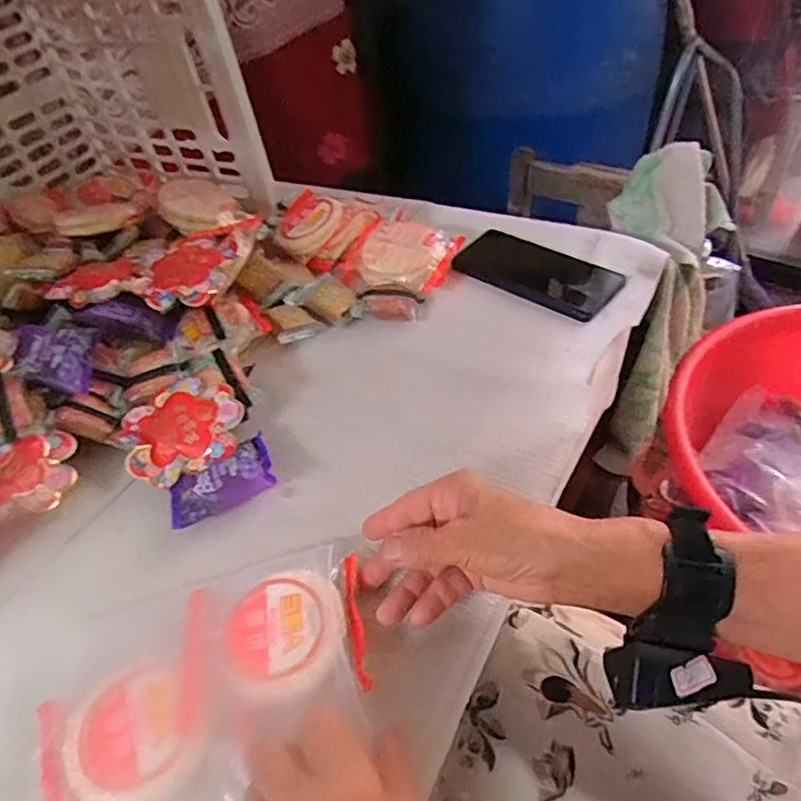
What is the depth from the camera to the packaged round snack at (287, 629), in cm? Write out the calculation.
Edge pixels: (278, 559), (278, 725)
Real span parallel to the image plane: about 10.0 cm
Span in pixels = 725 - 559 = 166 px
Focal length: about 600 px
Distance = focal length * real span / span in pixels = 600 * 10.0 / 166 = 36.1 cm
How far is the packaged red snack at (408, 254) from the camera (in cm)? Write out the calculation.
Edge pixels: (352, 257), (453, 257)
Real span parallel to the image plane: about 10.4 cm
Span in pixels = 453 - 352 = 101 px
Distance = focal length * real span / span in pixels = 600 * 10.4 / 101 = 61.8 cm
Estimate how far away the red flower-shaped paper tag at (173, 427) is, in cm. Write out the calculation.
Edge pixels: (125, 469), (242, 403)
Real span parallel to the image plane: about 10.9 cm
Span in pixels = sqrt((242 - 125)^2 + (469 - 403)^2) = 134 px
Distance = focal length * real span / span in pixels = 600 * 10.9 / 134 = 48.8 cm
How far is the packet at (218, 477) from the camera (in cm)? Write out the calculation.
Edge pixels: (170, 512), (270, 458)
Real span parallel to the image plane: about 8.7 cm
Span in pixels = sqrt((270 - 170)^2 + (512 - 458)^2) = 114 px
Distance = focal length * real span / span in pixels = 600 * 8.7 / 114 = 45.8 cm
